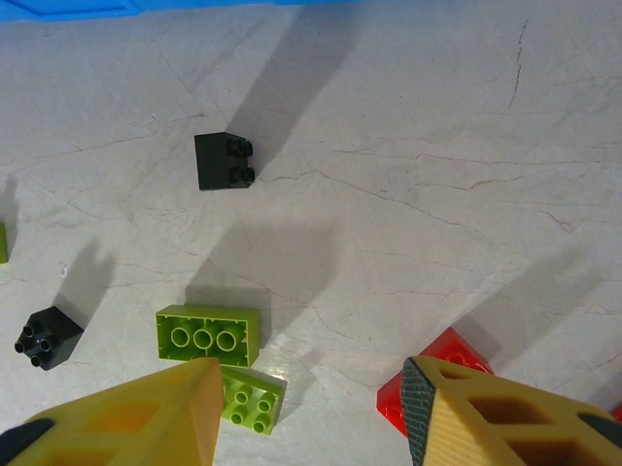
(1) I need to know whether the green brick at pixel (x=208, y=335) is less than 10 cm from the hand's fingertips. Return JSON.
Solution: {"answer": false}
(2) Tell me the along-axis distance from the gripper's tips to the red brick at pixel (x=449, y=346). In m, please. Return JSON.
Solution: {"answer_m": 0.095}
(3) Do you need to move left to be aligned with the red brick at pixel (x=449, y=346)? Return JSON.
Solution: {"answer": false}
